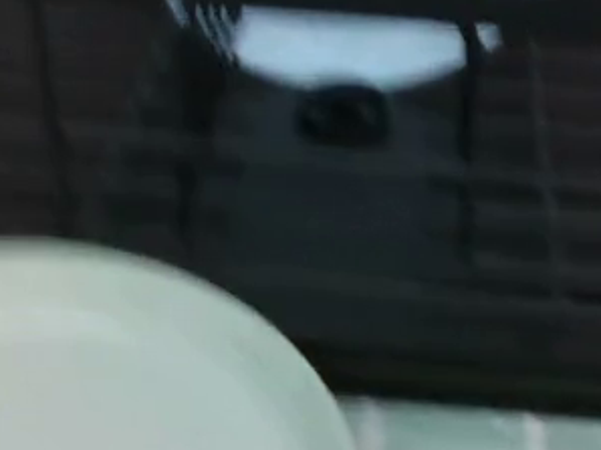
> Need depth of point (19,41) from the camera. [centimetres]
53.5cm.
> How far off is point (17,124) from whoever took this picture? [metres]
The camera is 0.482m from point (17,124).
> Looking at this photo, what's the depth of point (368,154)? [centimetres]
47.6cm.
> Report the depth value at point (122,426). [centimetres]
Roughly 32.9cm.
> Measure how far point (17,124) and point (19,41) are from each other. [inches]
Roughly 2.6in.
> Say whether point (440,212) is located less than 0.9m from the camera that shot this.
Yes.
